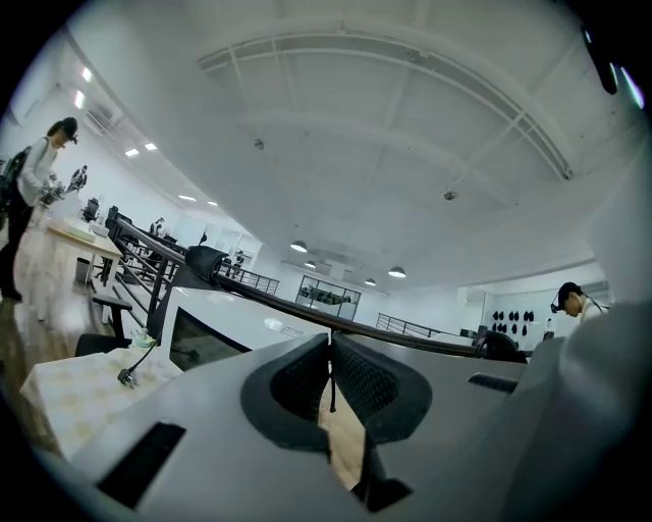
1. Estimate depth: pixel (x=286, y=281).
Maybe 665.6cm.
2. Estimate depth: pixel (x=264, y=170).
Maybe 266.6cm.
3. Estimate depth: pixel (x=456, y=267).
Maybe 321.0cm.
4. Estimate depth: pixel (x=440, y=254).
Maybe 364.1cm.
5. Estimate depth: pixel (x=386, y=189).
Maybe 275.4cm.
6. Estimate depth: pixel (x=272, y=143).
Maybe 229.4cm.
